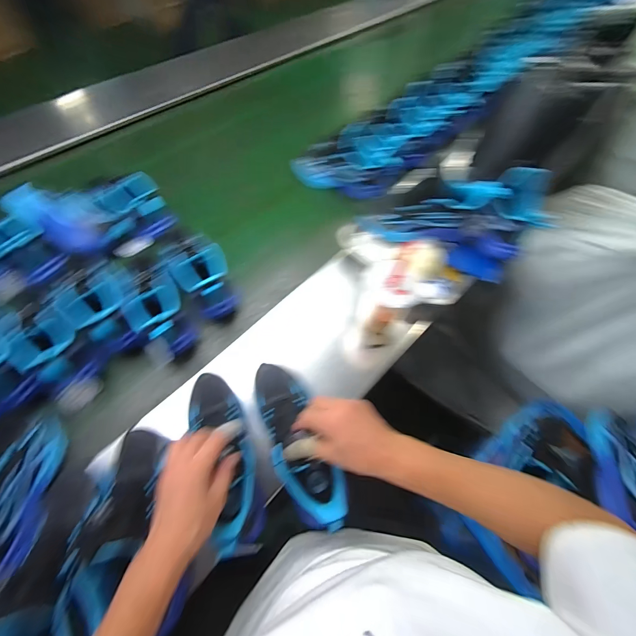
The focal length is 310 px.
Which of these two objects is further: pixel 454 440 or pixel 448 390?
pixel 454 440

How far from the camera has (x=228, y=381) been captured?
0.547m

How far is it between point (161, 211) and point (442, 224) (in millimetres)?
607

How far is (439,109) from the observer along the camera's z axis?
36.34 inches

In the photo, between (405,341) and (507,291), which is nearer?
(405,341)

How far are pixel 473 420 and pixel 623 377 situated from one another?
1.359ft

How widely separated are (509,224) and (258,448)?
60.4cm

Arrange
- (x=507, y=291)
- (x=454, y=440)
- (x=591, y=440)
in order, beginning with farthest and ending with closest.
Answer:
(x=454, y=440) > (x=507, y=291) > (x=591, y=440)

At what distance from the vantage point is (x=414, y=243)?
63.6 centimetres

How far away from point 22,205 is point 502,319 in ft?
4.050

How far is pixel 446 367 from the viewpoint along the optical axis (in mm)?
1031

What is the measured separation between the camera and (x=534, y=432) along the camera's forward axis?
64.8 cm

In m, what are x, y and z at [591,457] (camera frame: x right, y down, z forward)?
(0.564, 0.289, 0.636)

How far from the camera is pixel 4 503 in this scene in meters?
0.390

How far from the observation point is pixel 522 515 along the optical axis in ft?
0.919

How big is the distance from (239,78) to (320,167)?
2.394 feet

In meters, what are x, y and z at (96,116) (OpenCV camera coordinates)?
(-1.321, -1.195, 1.833)

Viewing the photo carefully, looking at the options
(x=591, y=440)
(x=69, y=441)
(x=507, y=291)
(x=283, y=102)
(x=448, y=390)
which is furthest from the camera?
(x=283, y=102)

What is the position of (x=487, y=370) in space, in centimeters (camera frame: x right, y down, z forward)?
(55.9, 17.5, 102.0)

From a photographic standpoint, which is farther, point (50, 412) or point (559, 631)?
point (50, 412)

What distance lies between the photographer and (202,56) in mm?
1862

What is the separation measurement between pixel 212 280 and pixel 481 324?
2.748 feet

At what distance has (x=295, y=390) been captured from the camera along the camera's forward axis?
0.500m
